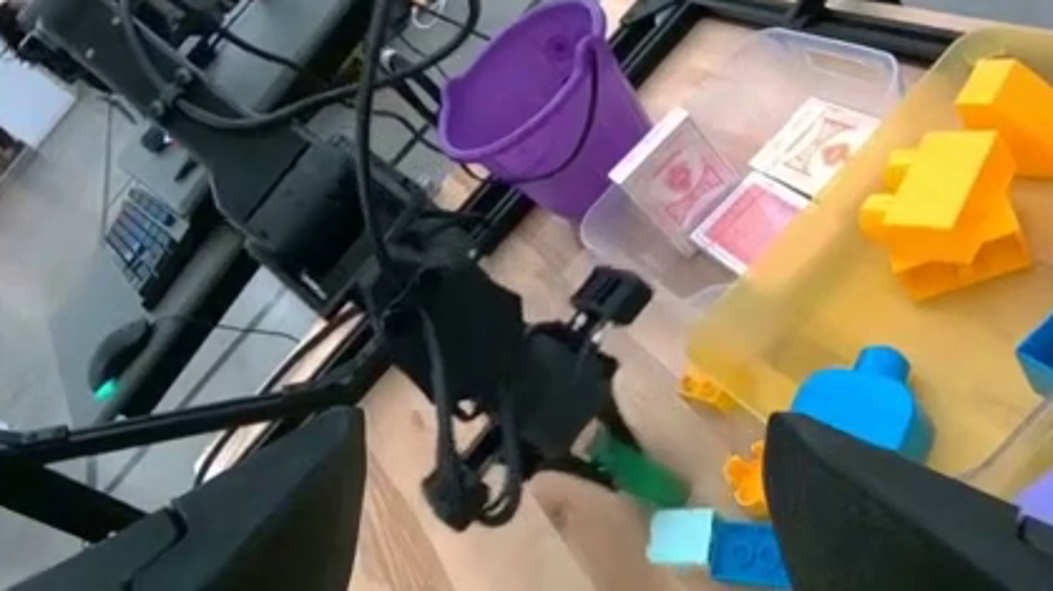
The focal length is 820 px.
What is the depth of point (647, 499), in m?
0.505
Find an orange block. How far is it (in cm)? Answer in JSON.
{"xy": [1006, 101], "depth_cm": 42.8}
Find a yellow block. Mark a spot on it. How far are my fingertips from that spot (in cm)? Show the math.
Where the fingertips would meet: at (569, 442), depth ≈ 10.9 cm
Yellow block: at (923, 220), depth ≈ 41.6 cm
Ahead = object depth - fingertip depth = 41.6 - 10.9 = 30.7 cm
Right of the fingertips ≈ 21.1 cm
Down from the fingertips ≈ -6.1 cm
Straight-line distance = √(ahead² + right² + down²) = √(30.7² + 21.1² + (-6.1)²) = 37.7 cm
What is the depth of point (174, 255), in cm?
117.1
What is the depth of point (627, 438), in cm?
50.5
